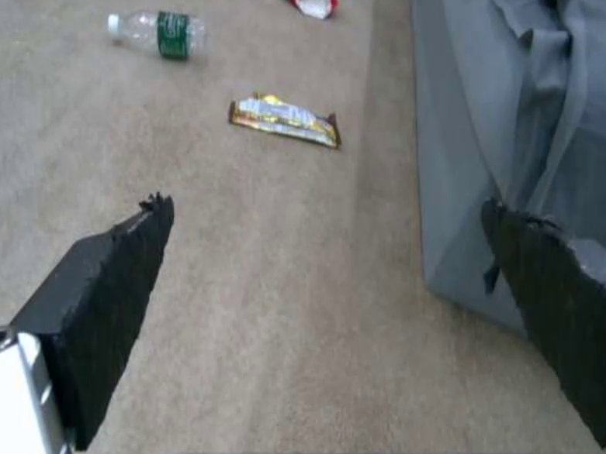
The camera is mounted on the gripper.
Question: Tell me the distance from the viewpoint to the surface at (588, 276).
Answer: about 8.4 cm

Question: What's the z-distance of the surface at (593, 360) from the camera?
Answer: about 8.4 cm

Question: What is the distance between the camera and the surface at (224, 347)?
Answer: about 44.1 cm

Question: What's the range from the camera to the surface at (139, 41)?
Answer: about 71.2 cm

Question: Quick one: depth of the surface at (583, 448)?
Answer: about 48.7 cm

